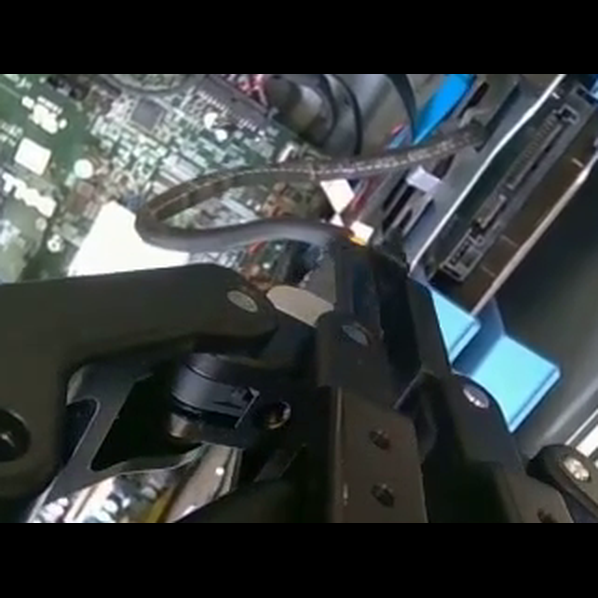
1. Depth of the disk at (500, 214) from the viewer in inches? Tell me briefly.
I'd say 7.9 inches.
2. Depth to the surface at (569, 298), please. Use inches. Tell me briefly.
It's roughly 10.5 inches from the lens.
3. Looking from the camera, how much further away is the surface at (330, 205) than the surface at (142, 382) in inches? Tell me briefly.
My estimate is 7.4 inches.
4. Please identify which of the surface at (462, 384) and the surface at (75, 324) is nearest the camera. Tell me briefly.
The surface at (75, 324) is nearer the lens.
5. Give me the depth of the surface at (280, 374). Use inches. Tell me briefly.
4.4 inches, roughly.
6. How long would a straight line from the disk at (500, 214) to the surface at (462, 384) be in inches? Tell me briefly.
It's about 3.4 inches.
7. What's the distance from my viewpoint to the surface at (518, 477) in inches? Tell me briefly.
Roughly 3.8 inches from the viewpoint.
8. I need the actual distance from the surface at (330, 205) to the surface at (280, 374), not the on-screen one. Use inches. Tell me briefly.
They're about 7.4 inches apart.
